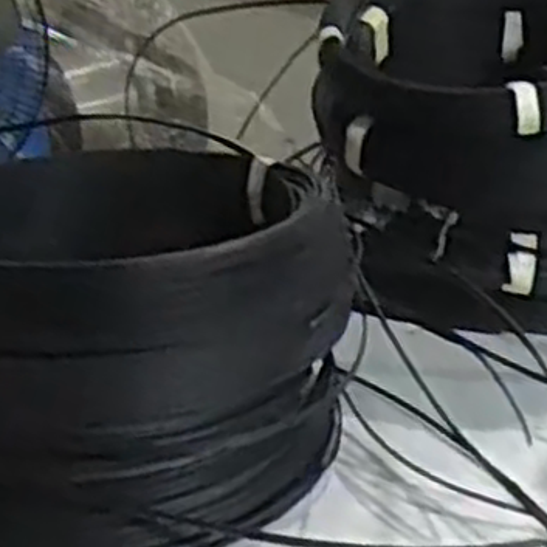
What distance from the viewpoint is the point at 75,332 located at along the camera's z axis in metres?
0.566

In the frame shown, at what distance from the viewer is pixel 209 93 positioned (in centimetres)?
167.7

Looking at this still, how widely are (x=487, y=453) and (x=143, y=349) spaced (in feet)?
0.777

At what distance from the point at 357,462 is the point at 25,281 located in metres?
0.254

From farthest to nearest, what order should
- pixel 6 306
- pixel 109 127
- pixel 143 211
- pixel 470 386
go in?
pixel 109 127
pixel 143 211
pixel 470 386
pixel 6 306

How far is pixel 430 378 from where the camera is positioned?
682mm

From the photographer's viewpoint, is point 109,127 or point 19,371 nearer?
point 19,371

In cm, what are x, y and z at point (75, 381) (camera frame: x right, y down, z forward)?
(-10.6, 5.8, 57.5)

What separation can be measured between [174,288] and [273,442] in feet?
0.371

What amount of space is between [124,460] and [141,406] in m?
0.033

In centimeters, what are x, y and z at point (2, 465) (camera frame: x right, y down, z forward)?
(-14.8, 10.5, 58.4)

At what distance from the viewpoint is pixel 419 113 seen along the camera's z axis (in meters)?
0.767

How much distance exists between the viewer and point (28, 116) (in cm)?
143.5

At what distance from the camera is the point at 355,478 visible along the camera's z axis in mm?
676

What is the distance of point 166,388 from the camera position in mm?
585

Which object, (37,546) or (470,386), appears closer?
(37,546)

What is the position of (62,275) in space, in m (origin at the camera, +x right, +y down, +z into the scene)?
(-0.110, 0.001, 0.558)

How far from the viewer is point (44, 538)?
23.44 inches

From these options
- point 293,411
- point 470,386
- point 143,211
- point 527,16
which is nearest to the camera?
point 293,411

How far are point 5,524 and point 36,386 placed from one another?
0.084m

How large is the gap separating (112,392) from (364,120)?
31.9 cm

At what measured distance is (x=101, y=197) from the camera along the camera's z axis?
0.758m
